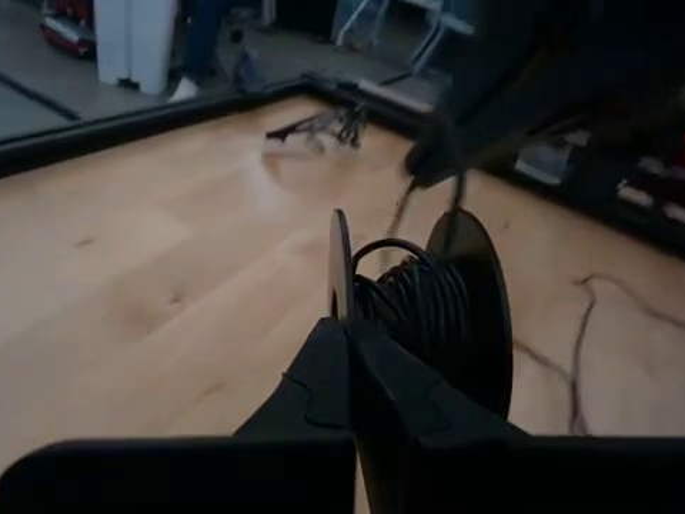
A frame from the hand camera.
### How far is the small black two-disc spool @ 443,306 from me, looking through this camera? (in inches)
about 5.5in

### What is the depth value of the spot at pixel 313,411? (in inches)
about 2.5in

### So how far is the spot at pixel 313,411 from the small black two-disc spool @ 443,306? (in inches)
about 3.3in

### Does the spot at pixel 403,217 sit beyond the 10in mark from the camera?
yes

